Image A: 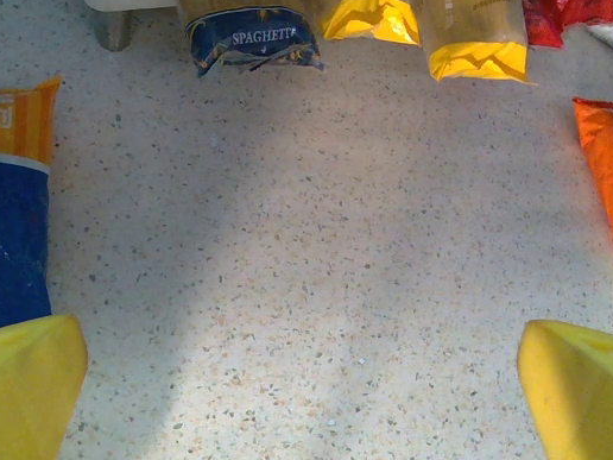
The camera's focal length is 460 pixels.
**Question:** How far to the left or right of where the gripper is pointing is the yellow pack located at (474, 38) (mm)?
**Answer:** 113 millimetres to the right.

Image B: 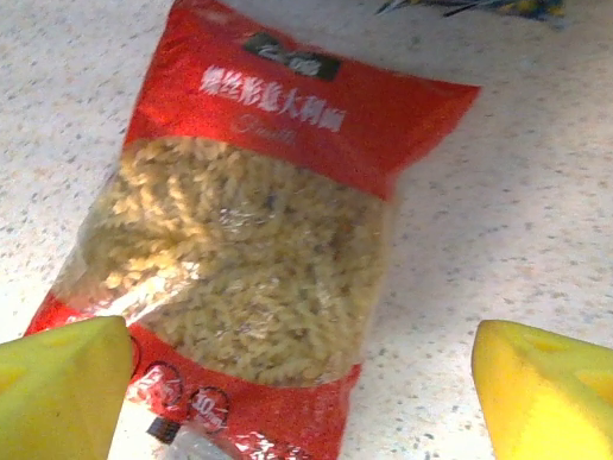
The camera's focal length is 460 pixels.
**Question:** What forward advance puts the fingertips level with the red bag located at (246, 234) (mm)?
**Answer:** 115 millimetres.

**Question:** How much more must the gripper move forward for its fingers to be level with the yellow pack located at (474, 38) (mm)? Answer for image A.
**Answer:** 243 millimetres.

